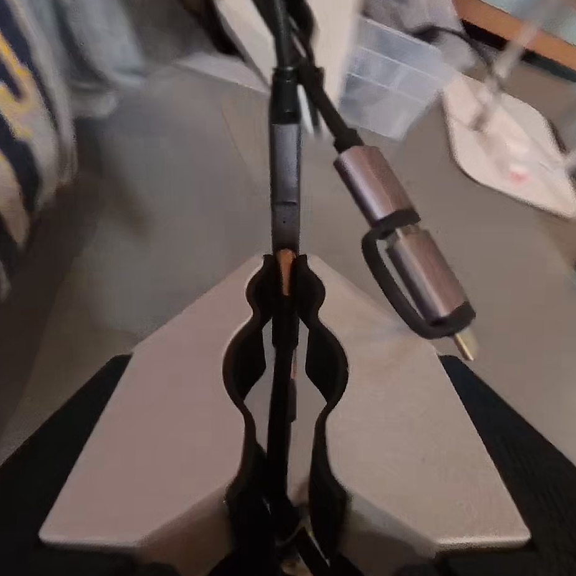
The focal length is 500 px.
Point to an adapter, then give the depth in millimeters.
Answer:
(409, 245), 114 millimeters

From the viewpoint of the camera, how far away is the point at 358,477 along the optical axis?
72mm

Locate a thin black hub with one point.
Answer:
(282, 387)

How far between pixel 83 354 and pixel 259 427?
4.22 inches

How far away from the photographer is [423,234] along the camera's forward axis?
116 millimetres

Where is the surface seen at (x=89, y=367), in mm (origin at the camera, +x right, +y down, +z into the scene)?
(-108, 44, 274)

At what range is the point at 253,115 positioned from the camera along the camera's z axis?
46.1 centimetres

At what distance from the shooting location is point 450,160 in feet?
1.792

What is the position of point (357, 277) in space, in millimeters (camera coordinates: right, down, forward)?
(55, -8, 391)

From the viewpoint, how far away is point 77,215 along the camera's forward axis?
32.9cm

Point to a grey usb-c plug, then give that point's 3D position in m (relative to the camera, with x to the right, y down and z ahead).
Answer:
(286,173), at (0.000, -0.030, 0.133)

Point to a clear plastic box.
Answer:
(389, 70)

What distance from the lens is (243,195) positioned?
0.397 m

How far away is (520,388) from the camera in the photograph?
15.20 inches

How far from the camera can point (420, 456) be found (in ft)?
0.245
